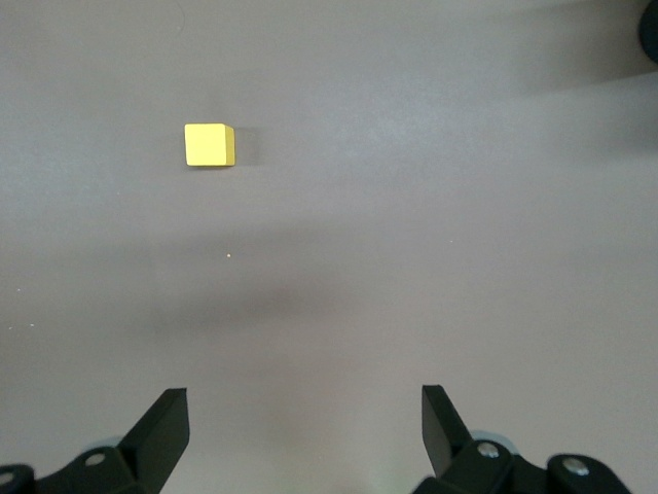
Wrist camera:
the yellow block gripper-relative location ... left: 5.3 inches, up: 6.0 inches, forward: 13.4 inches
